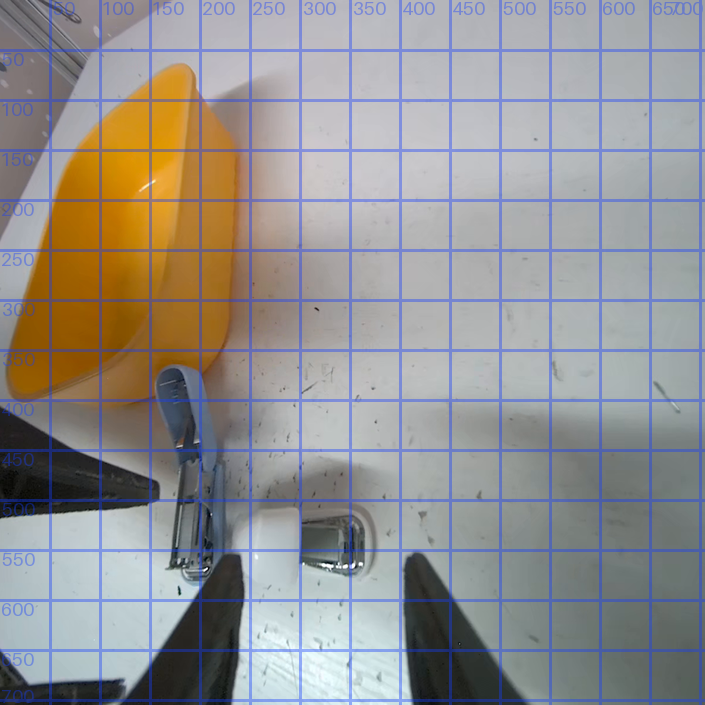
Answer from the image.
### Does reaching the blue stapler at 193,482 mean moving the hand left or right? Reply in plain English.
The blue stapler at 193,482 is positioned to the gripper's left.

